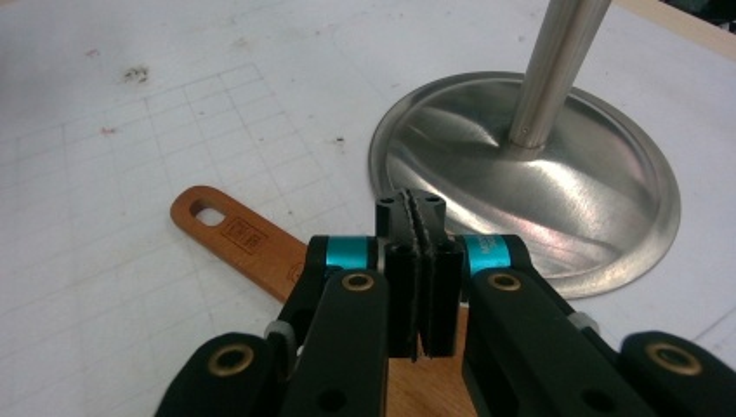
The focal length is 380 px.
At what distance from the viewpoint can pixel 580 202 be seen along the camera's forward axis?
0.167 metres

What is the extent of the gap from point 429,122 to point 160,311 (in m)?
0.157

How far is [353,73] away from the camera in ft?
0.798

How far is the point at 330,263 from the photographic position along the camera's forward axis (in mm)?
76

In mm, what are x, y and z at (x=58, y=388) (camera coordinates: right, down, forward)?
(-112, 65, 135)

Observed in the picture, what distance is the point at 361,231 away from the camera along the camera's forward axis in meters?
0.170

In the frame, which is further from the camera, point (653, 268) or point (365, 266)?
point (653, 268)

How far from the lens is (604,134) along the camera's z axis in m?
0.190

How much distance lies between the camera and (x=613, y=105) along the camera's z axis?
21.5 cm

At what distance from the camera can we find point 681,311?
5.61 inches

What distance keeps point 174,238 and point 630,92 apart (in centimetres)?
26.3

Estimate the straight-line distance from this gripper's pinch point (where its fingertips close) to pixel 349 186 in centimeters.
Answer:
7.8

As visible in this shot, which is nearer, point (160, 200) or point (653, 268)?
point (653, 268)

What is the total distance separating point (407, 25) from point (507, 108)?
116mm

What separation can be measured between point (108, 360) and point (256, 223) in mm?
74

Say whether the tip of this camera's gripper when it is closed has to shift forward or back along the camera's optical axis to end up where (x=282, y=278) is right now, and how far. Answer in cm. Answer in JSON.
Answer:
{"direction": "forward", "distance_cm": 3.6}

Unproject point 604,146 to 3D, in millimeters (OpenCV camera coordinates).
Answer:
(118, -31, 185)

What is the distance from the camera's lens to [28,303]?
0.156m

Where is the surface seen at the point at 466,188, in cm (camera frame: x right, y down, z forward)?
(4.6, -1.0, 17.6)

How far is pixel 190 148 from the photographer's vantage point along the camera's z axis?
0.207 metres

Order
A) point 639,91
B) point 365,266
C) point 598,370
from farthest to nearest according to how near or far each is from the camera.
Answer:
point 639,91, point 365,266, point 598,370

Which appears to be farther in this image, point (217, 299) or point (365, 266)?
point (217, 299)

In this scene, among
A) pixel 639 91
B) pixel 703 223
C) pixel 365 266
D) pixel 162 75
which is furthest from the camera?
pixel 162 75

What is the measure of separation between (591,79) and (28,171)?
12.89 inches

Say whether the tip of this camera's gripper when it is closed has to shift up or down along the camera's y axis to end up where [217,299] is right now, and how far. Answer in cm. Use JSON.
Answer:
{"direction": "down", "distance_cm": 2.9}

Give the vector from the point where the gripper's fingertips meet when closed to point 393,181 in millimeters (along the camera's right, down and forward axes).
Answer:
(4, -22, 71)

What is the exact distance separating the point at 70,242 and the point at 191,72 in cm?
13.4
